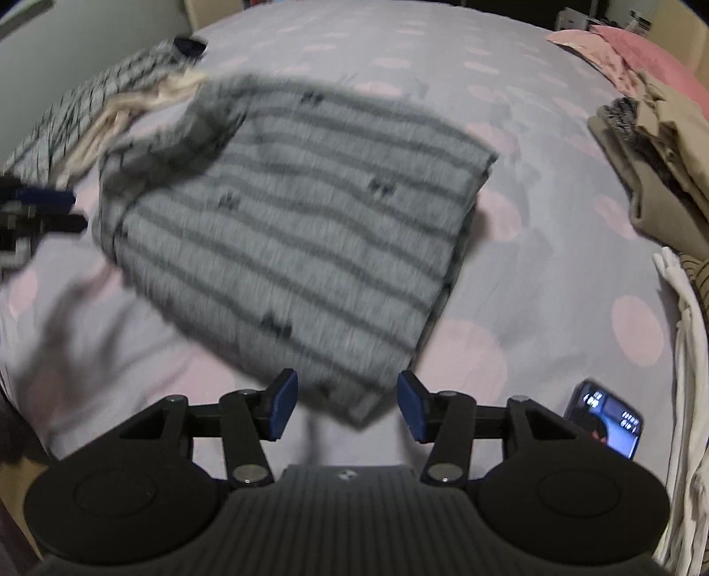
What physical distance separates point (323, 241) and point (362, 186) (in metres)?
0.051

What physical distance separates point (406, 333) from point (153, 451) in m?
0.143

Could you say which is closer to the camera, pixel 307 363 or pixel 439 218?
pixel 307 363

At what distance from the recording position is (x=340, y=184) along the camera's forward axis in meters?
0.212

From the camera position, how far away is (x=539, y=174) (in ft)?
1.018

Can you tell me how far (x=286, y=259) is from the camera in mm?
189

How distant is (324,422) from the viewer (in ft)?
0.614

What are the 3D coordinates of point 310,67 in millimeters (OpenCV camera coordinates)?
(-67, -404, 475)

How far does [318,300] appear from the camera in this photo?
0.583 ft

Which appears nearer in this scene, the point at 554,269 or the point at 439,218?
the point at 439,218

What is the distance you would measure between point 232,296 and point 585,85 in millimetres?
859

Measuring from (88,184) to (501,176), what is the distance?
53.8cm

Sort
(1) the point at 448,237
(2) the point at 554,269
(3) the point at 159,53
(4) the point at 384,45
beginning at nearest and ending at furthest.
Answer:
(1) the point at 448,237, (2) the point at 554,269, (3) the point at 159,53, (4) the point at 384,45

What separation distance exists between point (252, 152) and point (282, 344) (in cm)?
16.4

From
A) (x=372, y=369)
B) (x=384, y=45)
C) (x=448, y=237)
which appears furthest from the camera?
(x=384, y=45)

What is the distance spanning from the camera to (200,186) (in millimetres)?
238

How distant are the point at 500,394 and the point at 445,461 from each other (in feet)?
0.526

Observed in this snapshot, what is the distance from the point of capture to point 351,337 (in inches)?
6.79

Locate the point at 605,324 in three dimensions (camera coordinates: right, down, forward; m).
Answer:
(0.214, 0.021, 0.214)

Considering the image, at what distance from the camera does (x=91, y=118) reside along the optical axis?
1.112 feet

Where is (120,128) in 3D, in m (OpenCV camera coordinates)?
(-0.378, -0.282, 0.398)

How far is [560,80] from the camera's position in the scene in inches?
19.59
